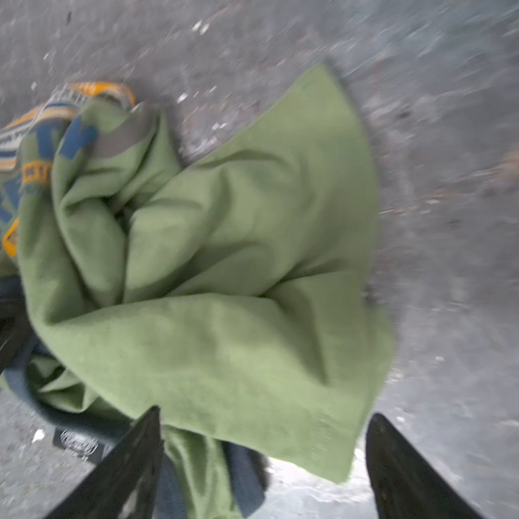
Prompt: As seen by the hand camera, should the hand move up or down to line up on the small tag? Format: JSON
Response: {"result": "down"}

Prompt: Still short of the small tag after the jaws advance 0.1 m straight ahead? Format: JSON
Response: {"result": false}

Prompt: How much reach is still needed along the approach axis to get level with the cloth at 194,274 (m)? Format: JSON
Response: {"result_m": 0.101}

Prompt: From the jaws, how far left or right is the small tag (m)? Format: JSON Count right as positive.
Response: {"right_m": -0.131}

